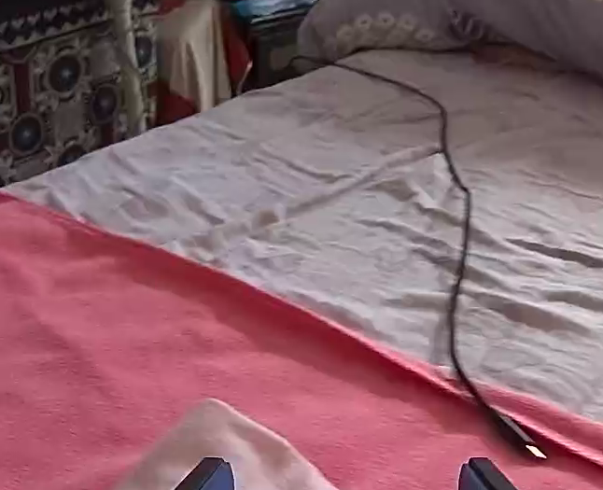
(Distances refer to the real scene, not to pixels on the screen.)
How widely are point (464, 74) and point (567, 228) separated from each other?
0.375m

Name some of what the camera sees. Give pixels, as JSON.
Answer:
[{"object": "black cable", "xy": [464, 245]}]

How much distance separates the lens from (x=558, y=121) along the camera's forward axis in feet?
2.127

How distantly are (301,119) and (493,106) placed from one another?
19.7cm

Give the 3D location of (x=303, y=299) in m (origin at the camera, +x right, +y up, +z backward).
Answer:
(0.001, -0.029, -0.381)

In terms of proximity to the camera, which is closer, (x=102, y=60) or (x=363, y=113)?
(x=363, y=113)

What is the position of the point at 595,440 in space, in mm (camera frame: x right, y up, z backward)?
(121, -80, -264)

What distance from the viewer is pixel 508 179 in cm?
52.6

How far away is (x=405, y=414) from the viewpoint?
0.944ft

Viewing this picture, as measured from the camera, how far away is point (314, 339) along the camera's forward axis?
333mm

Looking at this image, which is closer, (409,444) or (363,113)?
(409,444)

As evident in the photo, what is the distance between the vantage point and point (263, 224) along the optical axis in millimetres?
459

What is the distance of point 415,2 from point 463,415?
0.676 metres

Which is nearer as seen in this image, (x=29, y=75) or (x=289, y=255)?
(x=289, y=255)

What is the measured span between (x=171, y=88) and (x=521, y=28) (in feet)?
3.381

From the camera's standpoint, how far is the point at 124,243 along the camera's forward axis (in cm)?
41.0

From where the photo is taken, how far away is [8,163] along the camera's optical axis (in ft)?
4.470

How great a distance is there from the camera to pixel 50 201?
0.476m
